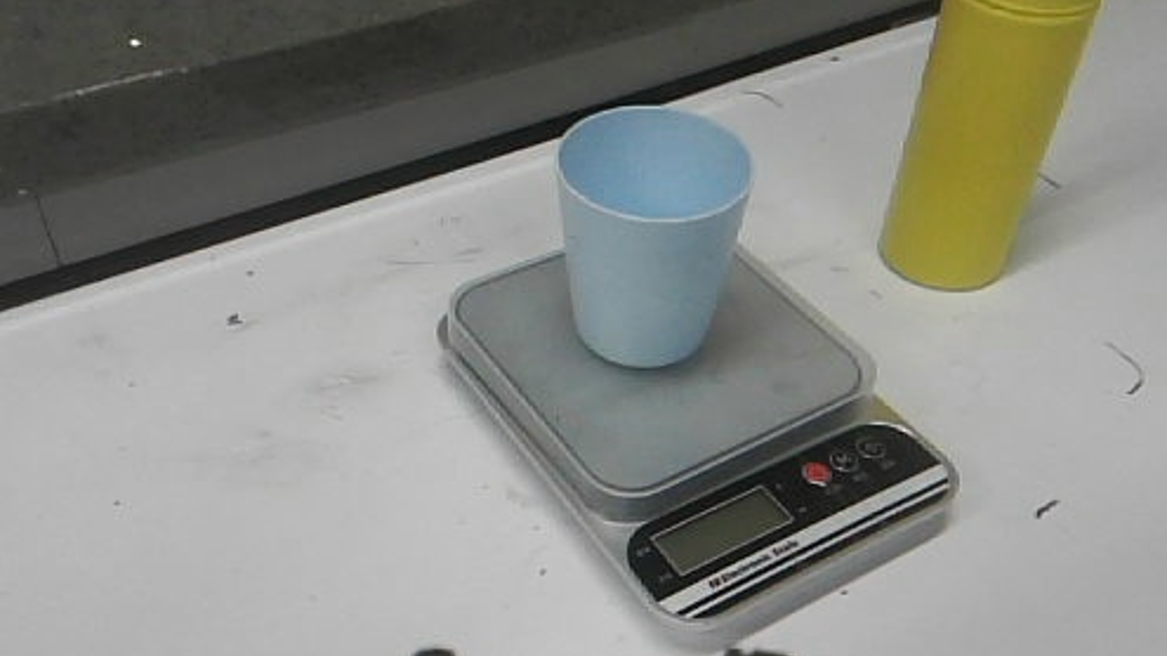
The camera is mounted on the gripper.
**Question:** How about the cup located at 654,178, does it exceed 10 centimeters across? (yes/no)
**Answer:** No.

**Question:** In the real world, how long is the cup located at 654,178, in centimetres? Just the number.
**Answer:** 10

**Question:** how far away is the cup located at 654,178 from the camera in this shot
(Unit: centimetres) Just the number.
**Answer:** 46

**Question:** How much distance separates the camera from the bottle located at 1019,10, in centimetres? Just the number.
**Answer:** 48

